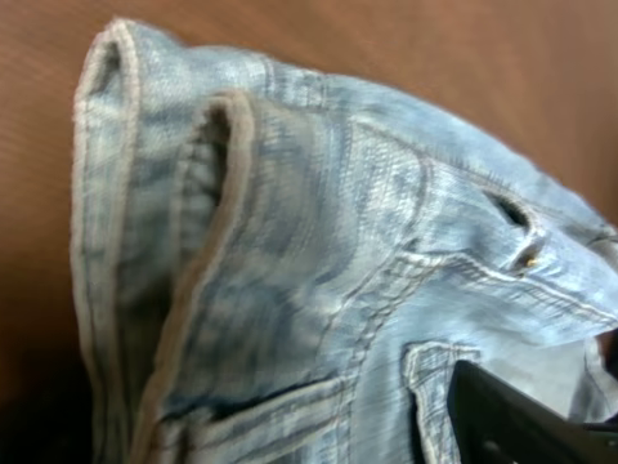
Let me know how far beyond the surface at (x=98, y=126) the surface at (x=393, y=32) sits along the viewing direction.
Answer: 8.5 centimetres
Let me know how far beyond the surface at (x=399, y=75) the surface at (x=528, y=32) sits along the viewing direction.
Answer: 10.6 centimetres
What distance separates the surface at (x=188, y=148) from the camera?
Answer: 9.2 centimetres
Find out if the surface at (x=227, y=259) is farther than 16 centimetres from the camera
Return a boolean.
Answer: false
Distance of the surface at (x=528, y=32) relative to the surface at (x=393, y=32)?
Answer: 16.4 centimetres
